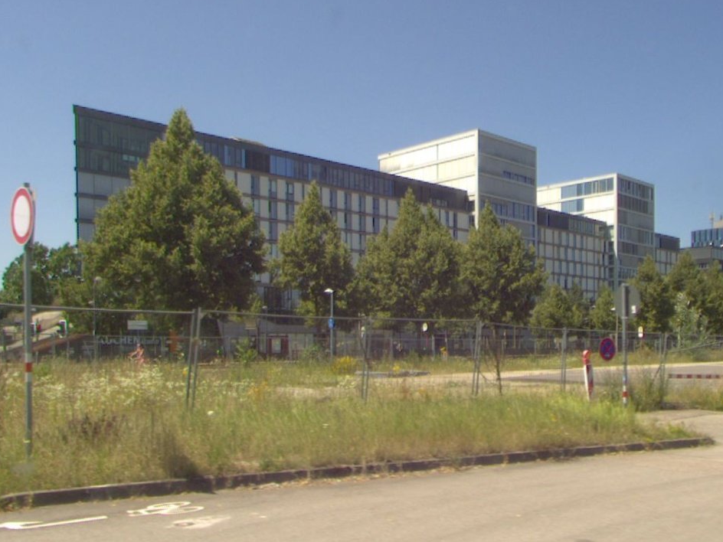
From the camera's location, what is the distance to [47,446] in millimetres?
8307

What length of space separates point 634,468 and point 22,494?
7671mm

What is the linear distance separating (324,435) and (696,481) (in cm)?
474

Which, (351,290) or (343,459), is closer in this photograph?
(343,459)

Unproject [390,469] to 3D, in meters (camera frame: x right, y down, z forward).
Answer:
(0.37, 2.49, 9.63)

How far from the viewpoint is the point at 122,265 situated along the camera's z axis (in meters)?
41.1

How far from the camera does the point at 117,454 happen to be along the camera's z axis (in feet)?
27.9

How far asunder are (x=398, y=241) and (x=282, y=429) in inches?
1908

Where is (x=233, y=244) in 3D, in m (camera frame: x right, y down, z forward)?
(-7.15, -1.36, 43.27)

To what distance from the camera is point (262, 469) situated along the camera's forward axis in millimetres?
8897

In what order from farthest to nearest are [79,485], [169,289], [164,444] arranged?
[169,289] > [164,444] > [79,485]

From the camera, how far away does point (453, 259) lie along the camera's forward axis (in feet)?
188

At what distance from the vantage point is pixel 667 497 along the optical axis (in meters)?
7.90

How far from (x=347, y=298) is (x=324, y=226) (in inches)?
208

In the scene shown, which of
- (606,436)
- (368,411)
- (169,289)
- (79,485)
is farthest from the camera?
(169,289)

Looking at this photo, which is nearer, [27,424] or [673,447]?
[27,424]

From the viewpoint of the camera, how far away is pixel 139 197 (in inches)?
1655

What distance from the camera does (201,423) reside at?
984cm

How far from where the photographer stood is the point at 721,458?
11.0 m

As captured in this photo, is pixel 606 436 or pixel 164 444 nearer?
pixel 164 444

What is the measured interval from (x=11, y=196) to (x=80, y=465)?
2.91 metres

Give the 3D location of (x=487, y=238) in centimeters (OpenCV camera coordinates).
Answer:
(1082, -264, 6448)

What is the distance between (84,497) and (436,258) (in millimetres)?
48870
